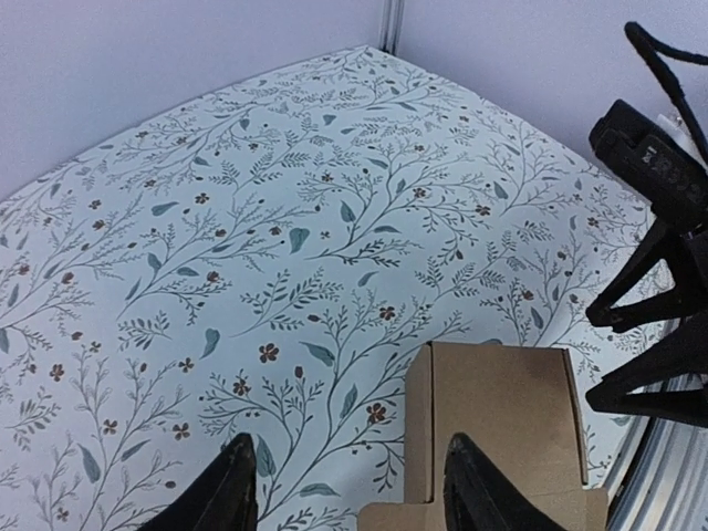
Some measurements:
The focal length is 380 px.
For alignment with the box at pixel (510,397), would you move the gripper left or right? Answer in a sentence.

The answer is right.

Estimate how much forward motion is left before the fingertips draw even with the box. Give it in cm. Tell me briefly.

Roughly 9.6 centimeters.

